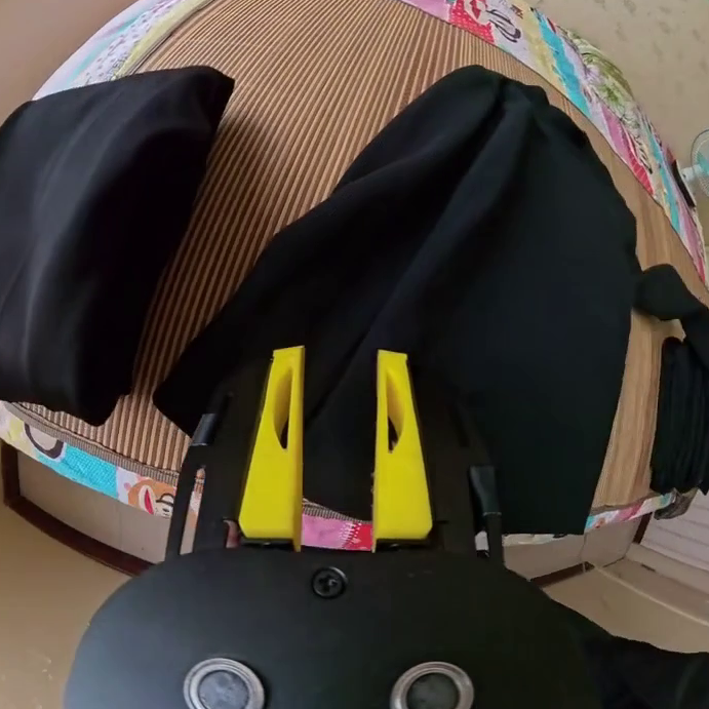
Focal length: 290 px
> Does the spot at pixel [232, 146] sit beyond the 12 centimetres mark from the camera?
yes
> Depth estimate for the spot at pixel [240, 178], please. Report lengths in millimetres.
Roughly 253 millimetres.
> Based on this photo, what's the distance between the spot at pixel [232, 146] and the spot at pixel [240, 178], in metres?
My estimate is 0.047 metres.
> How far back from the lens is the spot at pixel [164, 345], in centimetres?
The spot at pixel [164, 345] sits about 23.3 centimetres away.
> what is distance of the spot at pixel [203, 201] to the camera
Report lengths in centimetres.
The spot at pixel [203, 201] sits about 24.5 centimetres away.
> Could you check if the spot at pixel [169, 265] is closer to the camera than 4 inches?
no
